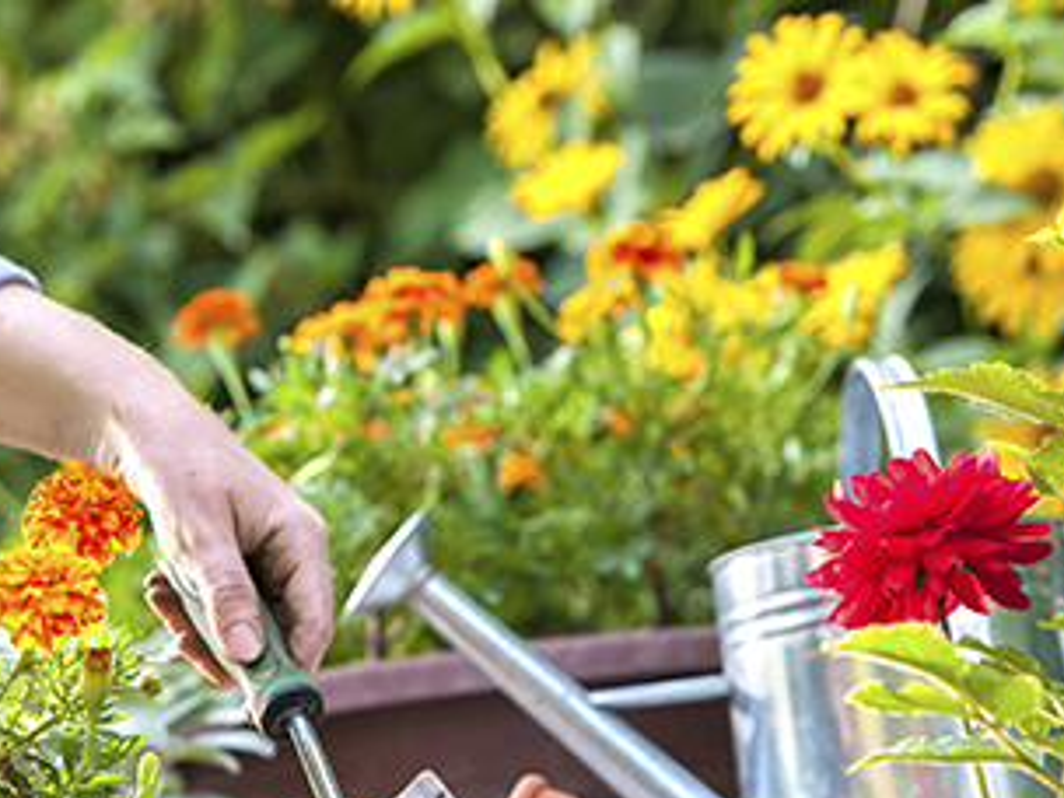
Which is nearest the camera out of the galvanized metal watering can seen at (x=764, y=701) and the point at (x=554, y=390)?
The closer one is the galvanized metal watering can seen at (x=764, y=701).
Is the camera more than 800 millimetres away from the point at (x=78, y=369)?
Yes
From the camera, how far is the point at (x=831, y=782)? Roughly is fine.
I'd estimate 154 centimetres.
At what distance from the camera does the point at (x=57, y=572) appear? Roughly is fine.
Somewhere near 128 centimetres.
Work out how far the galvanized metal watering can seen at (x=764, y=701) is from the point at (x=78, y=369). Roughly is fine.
~42 centimetres
